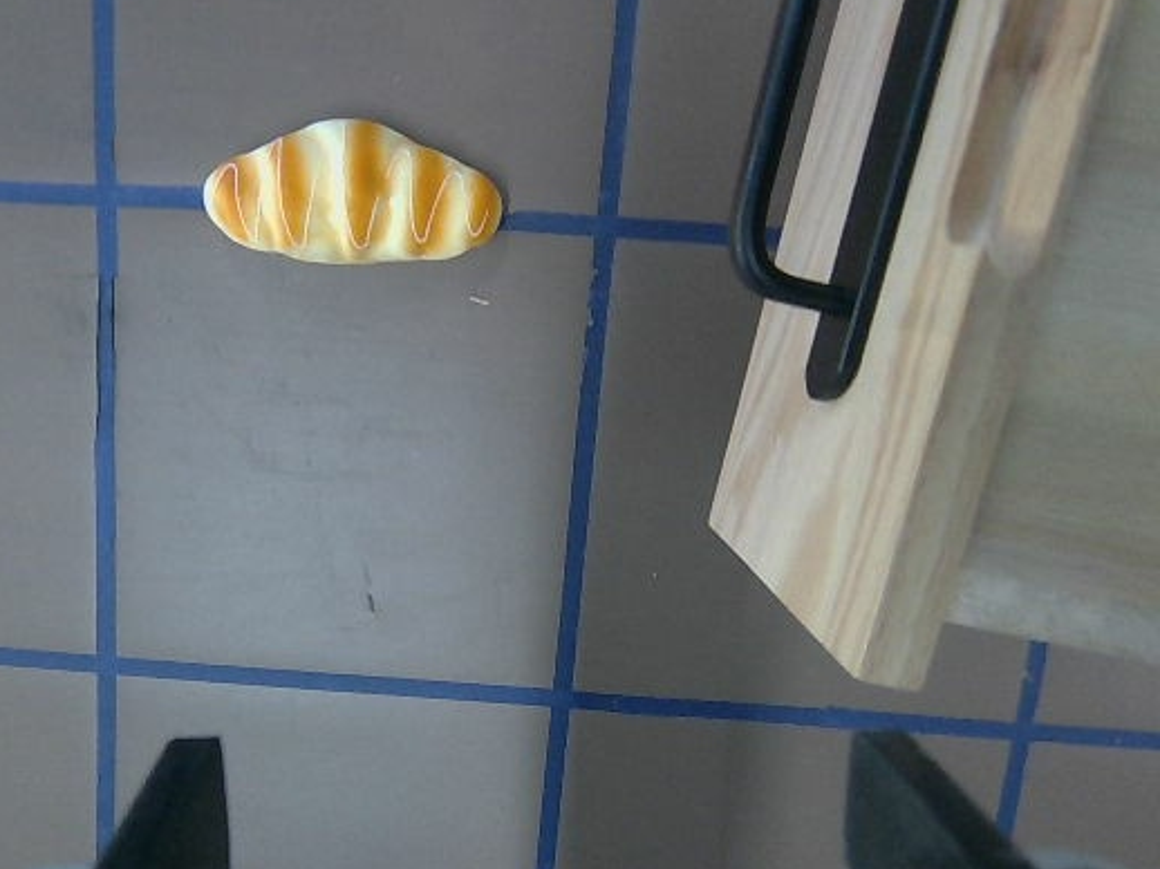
Q1. Can you estimate how wide the toy bread roll near column 354, row 189 actually is?
A1. ~6.0 cm

Q2. Length of the toy bread roll near column 354, row 189?
A2. ~12.9 cm

Q3. Looking at this photo, what's the depth of the toy bread roll near column 354, row 189?
A3. ~44.5 cm

